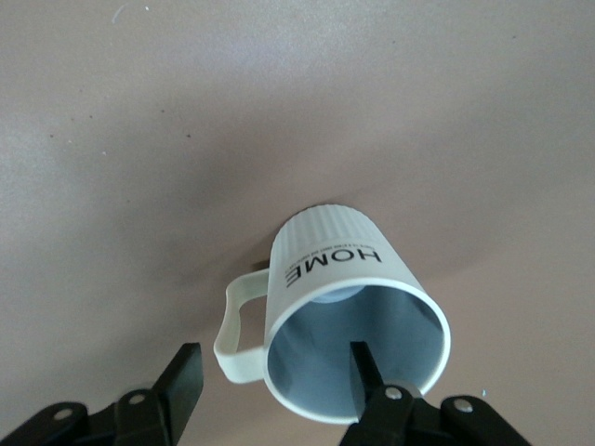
point column 487, row 340 depth: 0.287 metres
can see the cup: yes
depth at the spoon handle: spoon handle not visible
larger camera distance point column 535, row 254 or point column 186, row 69: point column 535, row 254
est. distance point column 188, row 15 to the handle at column 237, row 325: 0.171 metres
